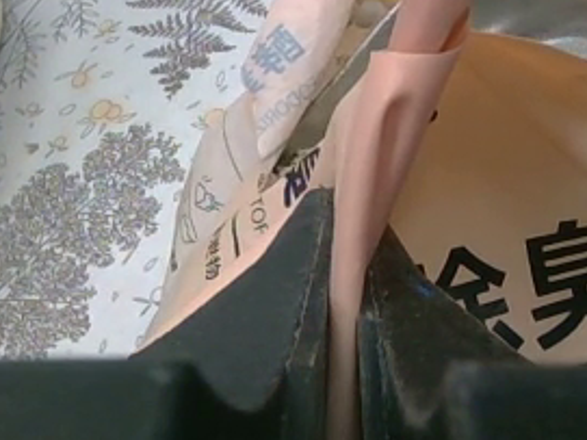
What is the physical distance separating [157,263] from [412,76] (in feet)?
0.937

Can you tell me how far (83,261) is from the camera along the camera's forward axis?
0.380m

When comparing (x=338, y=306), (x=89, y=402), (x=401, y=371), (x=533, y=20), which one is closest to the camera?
(x=89, y=402)

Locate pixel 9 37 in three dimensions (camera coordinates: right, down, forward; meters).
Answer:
(-0.150, -0.097, 0.451)

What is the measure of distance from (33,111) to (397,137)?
1.166ft

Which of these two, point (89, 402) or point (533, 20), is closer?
point (89, 402)

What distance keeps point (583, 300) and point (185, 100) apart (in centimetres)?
27.3

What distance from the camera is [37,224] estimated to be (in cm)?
39.4

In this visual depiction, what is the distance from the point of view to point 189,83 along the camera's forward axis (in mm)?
408

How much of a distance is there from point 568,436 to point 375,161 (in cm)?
6.8

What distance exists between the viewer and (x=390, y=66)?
0.096 m

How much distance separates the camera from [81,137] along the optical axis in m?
0.410

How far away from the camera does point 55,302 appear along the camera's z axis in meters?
0.375

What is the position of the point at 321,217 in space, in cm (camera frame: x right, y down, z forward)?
(0.4, -0.1, 12.5)

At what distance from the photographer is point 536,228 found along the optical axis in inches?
6.09

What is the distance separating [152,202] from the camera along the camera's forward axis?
384 mm

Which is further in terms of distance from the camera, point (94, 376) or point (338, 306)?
point (338, 306)

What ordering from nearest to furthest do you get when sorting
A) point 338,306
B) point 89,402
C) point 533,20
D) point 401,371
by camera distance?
1. point 89,402
2. point 401,371
3. point 338,306
4. point 533,20

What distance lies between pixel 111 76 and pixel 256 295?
34.4 centimetres

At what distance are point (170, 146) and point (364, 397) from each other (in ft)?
1.027

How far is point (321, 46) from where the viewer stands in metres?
0.206

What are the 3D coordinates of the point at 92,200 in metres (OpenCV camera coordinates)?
(-0.091, -0.010, 0.393)
